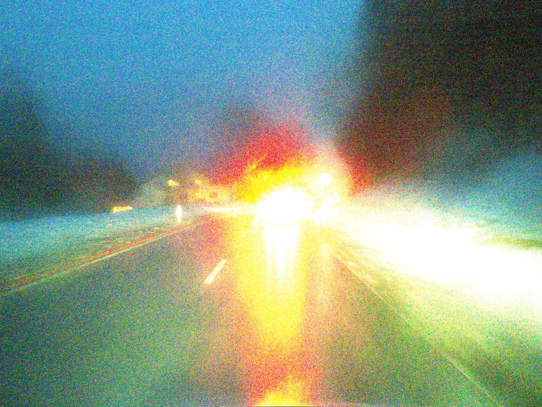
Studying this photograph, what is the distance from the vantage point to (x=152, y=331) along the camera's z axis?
20.7 ft

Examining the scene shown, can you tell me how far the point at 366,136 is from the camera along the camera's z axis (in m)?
36.3

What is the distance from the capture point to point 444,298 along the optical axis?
7930mm

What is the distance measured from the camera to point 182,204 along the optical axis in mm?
29635

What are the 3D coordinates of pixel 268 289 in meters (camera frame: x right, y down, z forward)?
(-0.03, 1.39, 9.30)

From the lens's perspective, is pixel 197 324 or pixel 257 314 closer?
pixel 197 324

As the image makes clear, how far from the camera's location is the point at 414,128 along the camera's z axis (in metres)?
28.1

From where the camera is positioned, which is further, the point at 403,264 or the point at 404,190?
the point at 404,190

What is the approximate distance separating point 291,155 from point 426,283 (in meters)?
21.7

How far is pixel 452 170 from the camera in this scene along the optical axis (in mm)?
18550

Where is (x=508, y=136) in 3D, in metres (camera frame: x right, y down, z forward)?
(6.40, -1.71, 14.55)

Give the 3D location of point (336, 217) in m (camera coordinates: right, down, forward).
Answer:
(3.75, 0.75, 31.16)

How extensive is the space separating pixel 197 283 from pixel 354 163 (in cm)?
2212

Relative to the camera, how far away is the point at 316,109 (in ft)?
101

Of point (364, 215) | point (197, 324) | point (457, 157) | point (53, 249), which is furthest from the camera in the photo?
point (364, 215)

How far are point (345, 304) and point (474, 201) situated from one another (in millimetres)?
5879

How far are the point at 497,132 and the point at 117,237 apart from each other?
491 inches

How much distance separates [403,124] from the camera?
28281 millimetres

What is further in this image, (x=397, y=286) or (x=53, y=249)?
(x=53, y=249)

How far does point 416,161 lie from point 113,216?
15537mm

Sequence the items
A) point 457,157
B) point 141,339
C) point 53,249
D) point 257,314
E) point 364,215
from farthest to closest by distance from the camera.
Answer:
point 364,215
point 457,157
point 53,249
point 257,314
point 141,339

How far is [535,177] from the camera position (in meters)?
11.2

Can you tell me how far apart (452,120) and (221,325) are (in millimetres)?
15989
